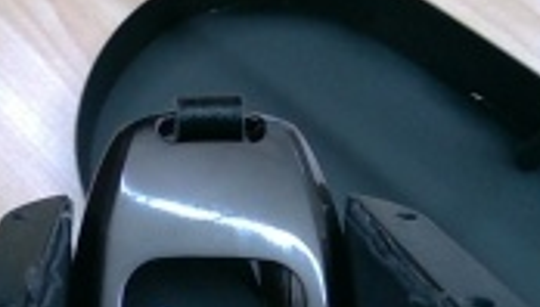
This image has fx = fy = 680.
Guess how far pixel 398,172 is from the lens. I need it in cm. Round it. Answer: 28
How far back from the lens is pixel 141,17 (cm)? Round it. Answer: 27
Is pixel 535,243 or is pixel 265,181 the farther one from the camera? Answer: pixel 535,243
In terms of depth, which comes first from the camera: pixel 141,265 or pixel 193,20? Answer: pixel 141,265
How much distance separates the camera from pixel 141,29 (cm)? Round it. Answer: 27
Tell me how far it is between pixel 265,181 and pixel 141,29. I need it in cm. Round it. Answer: 19
